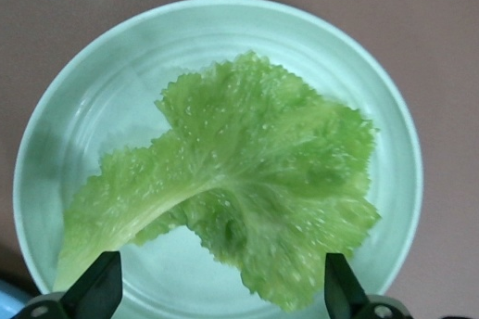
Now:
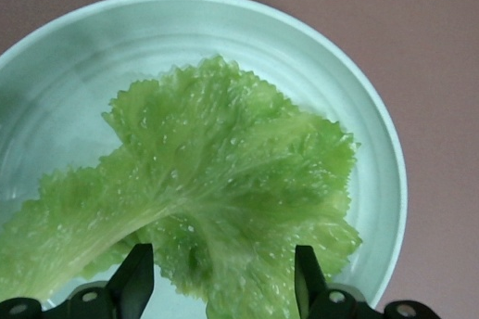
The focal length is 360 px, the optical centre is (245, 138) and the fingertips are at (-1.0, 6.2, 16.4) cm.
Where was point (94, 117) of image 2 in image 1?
[146, 105]
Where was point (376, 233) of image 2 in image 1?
[394, 210]
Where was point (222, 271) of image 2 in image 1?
[255, 238]
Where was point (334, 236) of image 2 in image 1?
[355, 212]
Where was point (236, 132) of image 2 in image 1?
[267, 118]
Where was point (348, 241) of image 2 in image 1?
[368, 216]
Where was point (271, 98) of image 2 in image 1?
[297, 89]
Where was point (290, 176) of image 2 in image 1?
[315, 158]
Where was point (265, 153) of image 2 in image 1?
[293, 136]
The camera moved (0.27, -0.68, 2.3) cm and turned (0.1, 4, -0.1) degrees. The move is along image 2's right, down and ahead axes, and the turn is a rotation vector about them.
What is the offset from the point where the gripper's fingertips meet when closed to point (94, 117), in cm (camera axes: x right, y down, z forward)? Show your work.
Same point in image 1: (146, 105)
Lens distortion: small, but the parallax is too slight for a reliable depth
Depth by eye ≈ 14.9 cm
Right of the camera = (x - centre x) * depth / focal length = (94 - 245) * 14.9 / 360 = -6.2 cm
Down from the camera = (y - centre y) * depth / focal length = (117 - 138) * 14.9 / 360 = -0.9 cm
Offset = (right, down, depth) - fingertips = (-6.2, -0.9, 14.9) - (-1.0, 6.2, 16.4) = (-5.2, -7.1, -1.5) cm
Between the fingers? no
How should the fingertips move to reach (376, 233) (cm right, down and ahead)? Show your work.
Same point in image 1: (394, 210)
Lens distortion: small
Corrected for the turn = (394, 210) rotated by (-0.1, -4, 0.1) degrees = (365, 209)
Disparity in y = 209 - 233 = -24 px
Pixels from centre = 209 - 138 = 71 px
Depth = (focal length * move down - pixels from centre * move ahead) / disparity = (360 * (-0.68) - 71 * 2.3) / (-24) = (-244.8 - 163.3) / (-24) = -408.1 / (-24) = 17.0 cm
Right of the camera = (x - centre x) * depth / focal length = (376 - 245) * 17.0 / 360 = 6.2 cm
Down from the camera = (y - centre y) * depth / focal length = (233 - 138) * 17.0 / 360 = 4.5 cm
Offset = (right, down, depth) - fingertips = (6.2, 4.5, 17.0) - (-1.0, 6.2, 16.4) = (7.2, -1.7, 0.6) cm
Between the fingers? no
